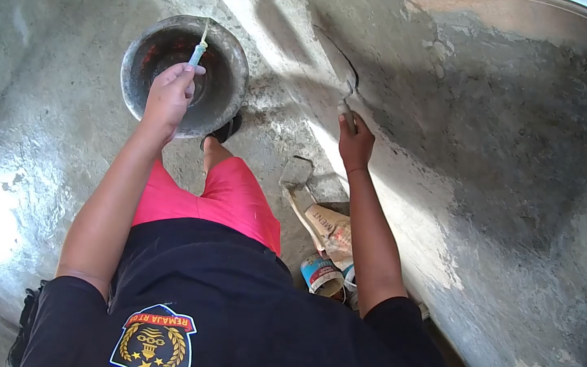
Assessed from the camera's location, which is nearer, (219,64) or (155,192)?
(155,192)

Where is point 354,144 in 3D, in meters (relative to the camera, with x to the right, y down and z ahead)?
(0.135, -0.084, 0.530)

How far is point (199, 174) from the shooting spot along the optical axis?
1.26 metres

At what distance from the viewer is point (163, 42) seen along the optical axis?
18.68 inches

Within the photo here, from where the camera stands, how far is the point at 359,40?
0.40m

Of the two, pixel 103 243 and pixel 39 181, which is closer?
pixel 103 243

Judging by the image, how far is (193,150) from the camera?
1.19 meters

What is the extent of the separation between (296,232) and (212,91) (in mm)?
1270

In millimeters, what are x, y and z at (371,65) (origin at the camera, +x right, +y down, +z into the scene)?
(157, -224, 428)

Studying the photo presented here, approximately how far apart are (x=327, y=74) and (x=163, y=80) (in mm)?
465

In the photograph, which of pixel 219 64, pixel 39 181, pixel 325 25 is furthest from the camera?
pixel 39 181

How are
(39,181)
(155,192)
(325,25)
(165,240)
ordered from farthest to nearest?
(39,181) > (155,192) > (325,25) > (165,240)

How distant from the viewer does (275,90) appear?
1.15 meters

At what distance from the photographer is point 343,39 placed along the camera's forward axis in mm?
434

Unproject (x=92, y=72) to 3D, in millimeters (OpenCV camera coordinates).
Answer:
(-892, -499, 772)

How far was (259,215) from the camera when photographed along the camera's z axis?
60.7 centimetres

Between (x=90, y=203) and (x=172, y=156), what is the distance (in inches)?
38.03

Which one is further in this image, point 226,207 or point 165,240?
point 226,207

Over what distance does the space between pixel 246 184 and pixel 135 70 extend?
425 millimetres

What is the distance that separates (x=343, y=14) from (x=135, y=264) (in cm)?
56.4

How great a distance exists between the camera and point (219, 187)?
65.3cm

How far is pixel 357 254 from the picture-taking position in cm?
45.8

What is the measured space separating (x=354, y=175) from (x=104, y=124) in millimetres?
1127
